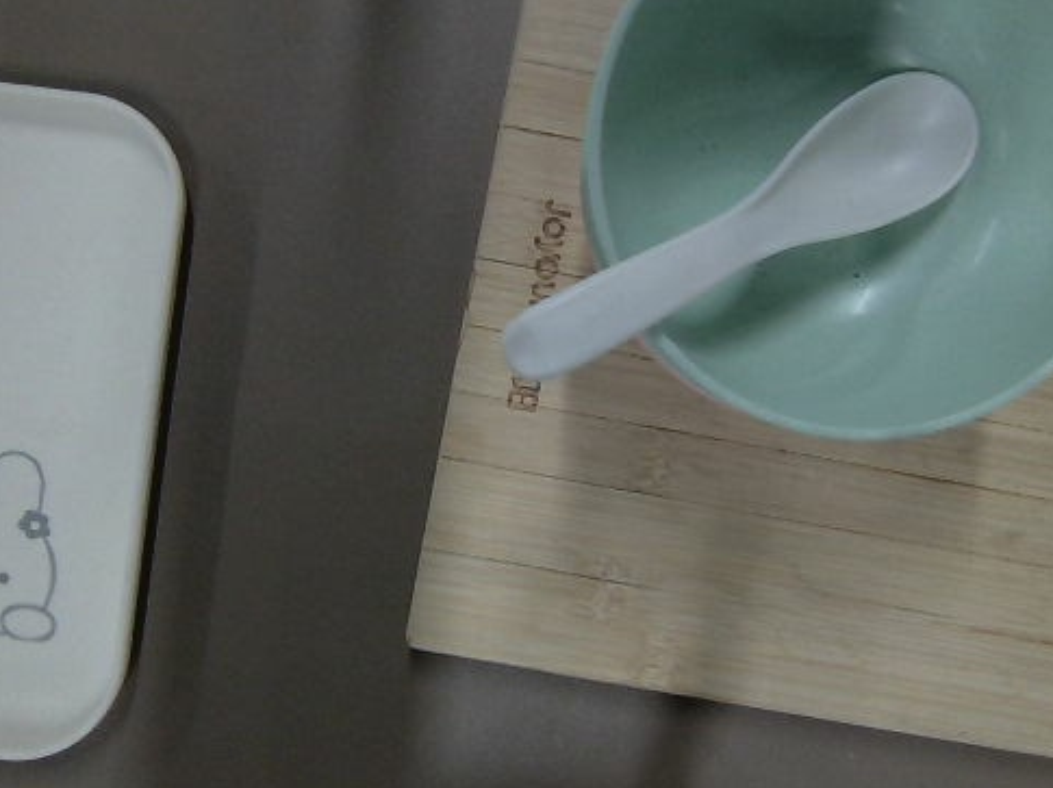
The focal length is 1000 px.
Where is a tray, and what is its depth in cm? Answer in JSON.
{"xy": [24, 404], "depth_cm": 33.7}
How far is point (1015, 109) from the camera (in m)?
0.266
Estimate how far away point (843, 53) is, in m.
0.275
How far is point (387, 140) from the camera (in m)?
0.343
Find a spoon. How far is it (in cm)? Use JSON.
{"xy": [871, 144], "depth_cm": 27.0}
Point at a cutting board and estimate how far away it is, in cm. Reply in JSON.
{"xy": [784, 554], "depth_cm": 33.3}
